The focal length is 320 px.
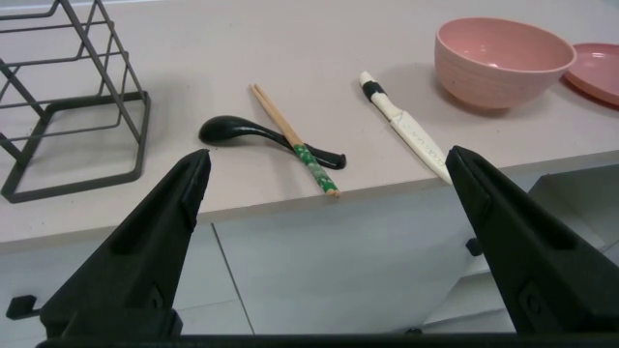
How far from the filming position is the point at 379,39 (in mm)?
544

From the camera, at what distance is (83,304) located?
6.5cm

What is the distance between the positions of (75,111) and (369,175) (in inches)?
14.11

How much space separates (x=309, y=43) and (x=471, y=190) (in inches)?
18.98

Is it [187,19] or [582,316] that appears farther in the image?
[187,19]

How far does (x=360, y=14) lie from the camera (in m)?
0.629

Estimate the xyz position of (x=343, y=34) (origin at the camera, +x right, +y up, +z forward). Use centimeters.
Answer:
(6.4, 25.1, 55.7)

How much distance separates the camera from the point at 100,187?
0.298 meters

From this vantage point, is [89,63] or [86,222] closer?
[86,222]

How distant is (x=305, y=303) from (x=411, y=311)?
0.275 meters

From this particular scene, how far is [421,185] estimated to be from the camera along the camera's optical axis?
0.309m

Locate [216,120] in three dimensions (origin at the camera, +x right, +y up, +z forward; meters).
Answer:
(-0.097, 0.060, 0.337)

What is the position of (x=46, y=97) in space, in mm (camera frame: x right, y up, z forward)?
(-334, 103, 407)

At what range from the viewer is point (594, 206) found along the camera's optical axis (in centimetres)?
67.8

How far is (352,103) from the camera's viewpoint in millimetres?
399

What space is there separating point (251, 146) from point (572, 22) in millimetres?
696

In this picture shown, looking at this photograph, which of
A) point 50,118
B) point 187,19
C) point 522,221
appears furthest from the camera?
point 187,19

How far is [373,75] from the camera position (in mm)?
449

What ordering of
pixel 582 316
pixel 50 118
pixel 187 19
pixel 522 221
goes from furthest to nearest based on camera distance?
1. pixel 187 19
2. pixel 50 118
3. pixel 522 221
4. pixel 582 316

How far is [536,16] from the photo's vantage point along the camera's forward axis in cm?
63.9

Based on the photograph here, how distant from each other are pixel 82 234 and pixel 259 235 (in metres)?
0.157

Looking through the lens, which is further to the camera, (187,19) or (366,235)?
(187,19)

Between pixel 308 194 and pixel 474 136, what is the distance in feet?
0.675
